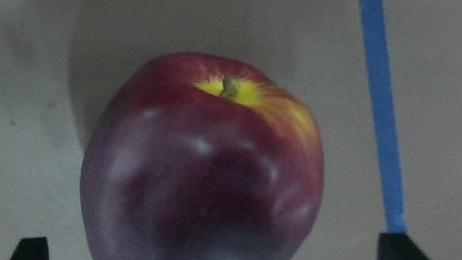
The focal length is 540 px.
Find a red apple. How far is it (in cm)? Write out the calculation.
Location: (202, 179)
Edge pixels: (101, 120), (291, 256)
Size in pixels = sqrt((291 - 101)^2 + (256 - 120)^2) = 234 px
True size ≈ 7.0 cm
Depth = focal length * true size / size in pixels = 540 * 7.0 / 234 = 16.2 cm
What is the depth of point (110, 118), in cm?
16.6
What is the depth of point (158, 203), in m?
0.150
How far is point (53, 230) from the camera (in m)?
0.218
